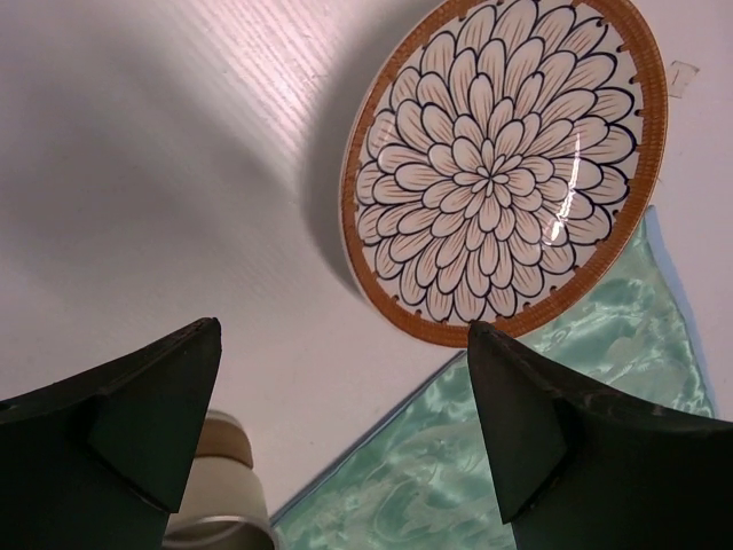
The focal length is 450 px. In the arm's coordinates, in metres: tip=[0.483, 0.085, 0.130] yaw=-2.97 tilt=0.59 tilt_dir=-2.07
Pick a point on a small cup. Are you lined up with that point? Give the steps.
Small cup: pixel (222, 515)
Going straight down, the gripper lands at: (269, 228)
Gap right in the picture ~ -0.048 m
Gap up in the picture ~ -0.114 m
Picture right, in the arm's axes = (cos(yaw), sin(yaw)) = (cos(-2.97), sin(-2.97)) = (-0.985, -0.171)
Picture up, in the arm's axes = (-sin(yaw), cos(yaw)) = (0.171, -0.985)
Move = gap right * picture right + gap up * picture up = -0.048 * (-0.985, -0.171) + (-0.114) * (0.171, -0.985) = (0.028, 0.120) m
Target = tip + move = (0.483, 0.085) + (0.028, 0.120) = (0.511, 0.205) m
Distance to move = sqrt(0.028**2 + 0.120**2) = 0.123 m
Lined up (within 0.02 m)? 0.123 >= 0.02, so no
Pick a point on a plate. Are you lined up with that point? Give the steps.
Plate: pixel (502, 160)
Going straight down, the gripper lands at: (269, 228)
Gap right in the picture ~ 0.137 m
Gap up in the picture ~ 0.030 m
Picture right, in the arm's axes = (cos(yaw), sin(yaw)) = (cos(-2.97), sin(-2.97)) = (-0.985, -0.171)
Picture up, in the arm's axes = (-sin(yaw), cos(yaw)) = (0.171, -0.985)
Move = gap right * picture right + gap up * picture up = 0.137 * (-0.985, -0.171) + 0.030 * (0.171, -0.985) = (-0.130, -0.053) m
Target = tip + move = (0.483, 0.085) + (-0.130, -0.053) = (0.353, 0.032) m
Distance to move = sqrt((-0.130)**2 + (-0.053)**2) = 0.140 m
Lined up (within 0.02 m)? 0.140 >= 0.02, so no
